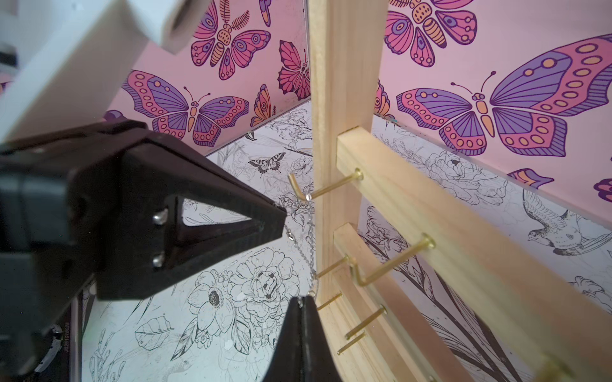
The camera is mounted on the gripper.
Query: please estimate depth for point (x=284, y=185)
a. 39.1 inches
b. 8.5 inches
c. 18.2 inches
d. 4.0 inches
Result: c
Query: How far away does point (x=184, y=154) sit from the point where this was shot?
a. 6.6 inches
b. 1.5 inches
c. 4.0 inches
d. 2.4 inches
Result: c
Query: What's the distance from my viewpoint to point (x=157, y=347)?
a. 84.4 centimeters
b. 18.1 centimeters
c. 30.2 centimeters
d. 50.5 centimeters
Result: c
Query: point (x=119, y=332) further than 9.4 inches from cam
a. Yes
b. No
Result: a
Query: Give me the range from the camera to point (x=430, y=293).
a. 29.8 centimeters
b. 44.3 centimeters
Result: a
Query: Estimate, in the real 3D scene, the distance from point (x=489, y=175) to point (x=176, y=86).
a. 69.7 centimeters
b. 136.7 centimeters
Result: a
